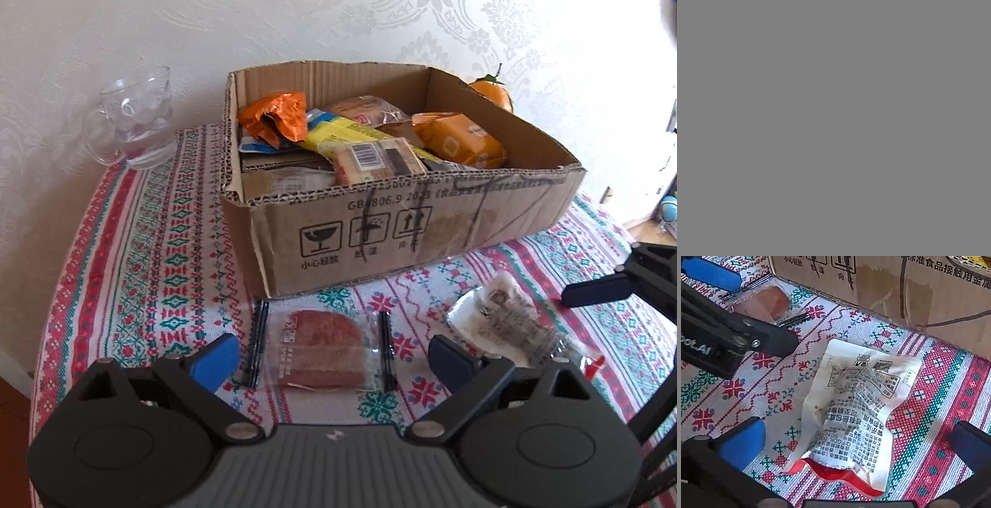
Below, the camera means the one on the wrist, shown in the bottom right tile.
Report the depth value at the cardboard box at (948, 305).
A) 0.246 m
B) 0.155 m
B
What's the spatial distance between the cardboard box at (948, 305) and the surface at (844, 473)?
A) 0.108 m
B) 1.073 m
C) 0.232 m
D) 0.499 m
A
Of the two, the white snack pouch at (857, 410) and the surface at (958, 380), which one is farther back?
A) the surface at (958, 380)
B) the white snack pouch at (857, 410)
A
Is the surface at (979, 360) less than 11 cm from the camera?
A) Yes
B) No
B
